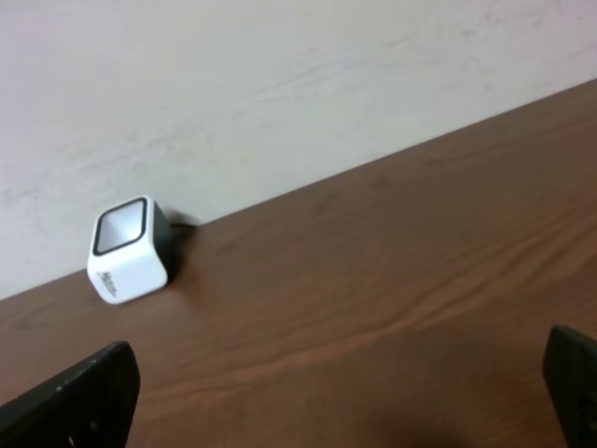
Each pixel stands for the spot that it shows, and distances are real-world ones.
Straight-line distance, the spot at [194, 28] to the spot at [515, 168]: 42 cm.
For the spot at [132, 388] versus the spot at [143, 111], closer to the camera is the spot at [132, 388].
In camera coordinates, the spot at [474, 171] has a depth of 46 cm.
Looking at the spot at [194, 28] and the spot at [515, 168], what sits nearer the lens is the spot at [515, 168].
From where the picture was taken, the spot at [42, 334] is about 53 cm away.
